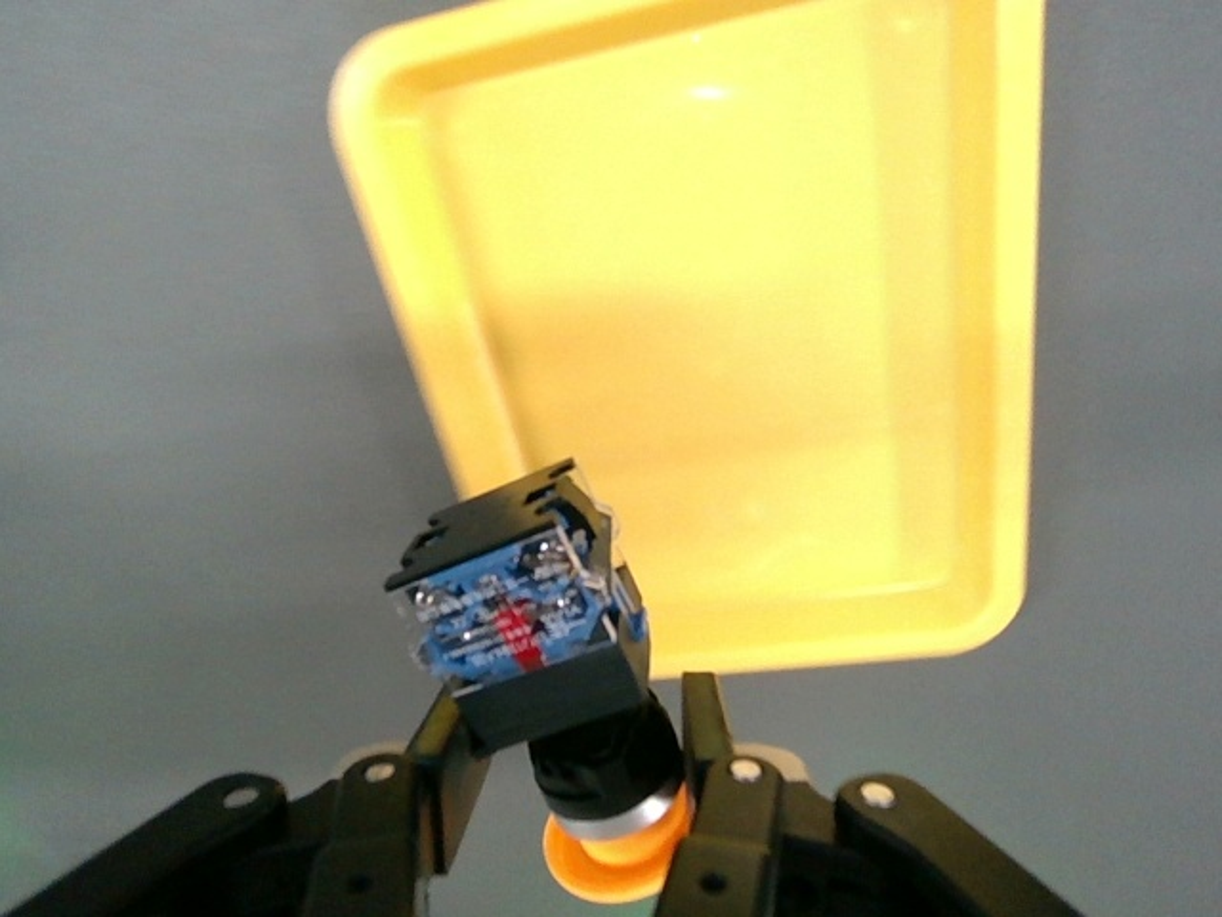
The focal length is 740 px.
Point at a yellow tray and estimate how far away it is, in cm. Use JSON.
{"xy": [701, 249], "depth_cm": 32.9}
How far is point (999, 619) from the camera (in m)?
0.37
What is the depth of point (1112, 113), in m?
0.29
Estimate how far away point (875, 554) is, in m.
0.39
